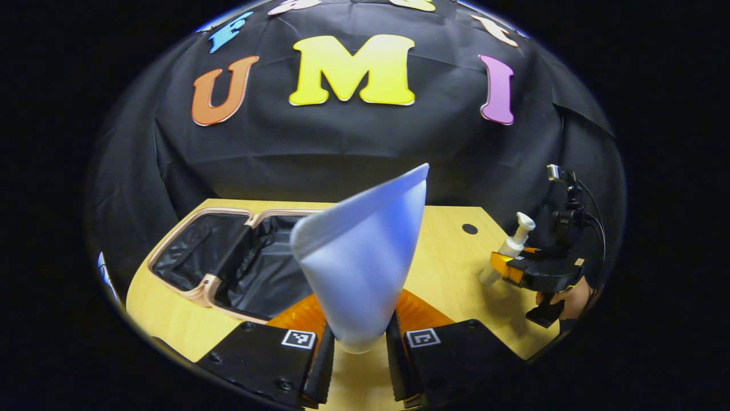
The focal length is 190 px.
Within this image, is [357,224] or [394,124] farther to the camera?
[394,124]

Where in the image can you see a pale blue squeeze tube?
(365, 260)

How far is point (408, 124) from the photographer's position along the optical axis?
418 mm

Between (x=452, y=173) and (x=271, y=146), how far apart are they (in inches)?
21.24

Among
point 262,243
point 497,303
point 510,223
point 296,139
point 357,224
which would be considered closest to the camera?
point 357,224

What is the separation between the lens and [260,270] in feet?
0.945

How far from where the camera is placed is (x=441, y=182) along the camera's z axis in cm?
51.4

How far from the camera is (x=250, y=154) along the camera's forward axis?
0.446 metres

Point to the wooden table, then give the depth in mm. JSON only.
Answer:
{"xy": [450, 257], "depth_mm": 363}

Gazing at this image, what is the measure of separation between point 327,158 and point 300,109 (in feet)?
0.571

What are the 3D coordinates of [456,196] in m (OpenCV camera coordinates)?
(0.305, -0.043, 0.541)

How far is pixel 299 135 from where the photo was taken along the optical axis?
42.9 cm

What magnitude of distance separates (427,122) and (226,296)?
62.9cm

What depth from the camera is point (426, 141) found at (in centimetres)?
44.1

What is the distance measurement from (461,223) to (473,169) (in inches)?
7.75

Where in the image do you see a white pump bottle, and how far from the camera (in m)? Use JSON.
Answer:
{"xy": [510, 246], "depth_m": 0.221}

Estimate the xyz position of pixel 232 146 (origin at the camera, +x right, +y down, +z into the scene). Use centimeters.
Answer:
(-40.9, -21.4, 42.6)

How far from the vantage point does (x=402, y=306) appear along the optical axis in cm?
9.5

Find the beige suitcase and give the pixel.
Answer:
(200, 287)

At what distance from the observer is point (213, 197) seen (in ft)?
1.720

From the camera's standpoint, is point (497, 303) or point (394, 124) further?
point (394, 124)
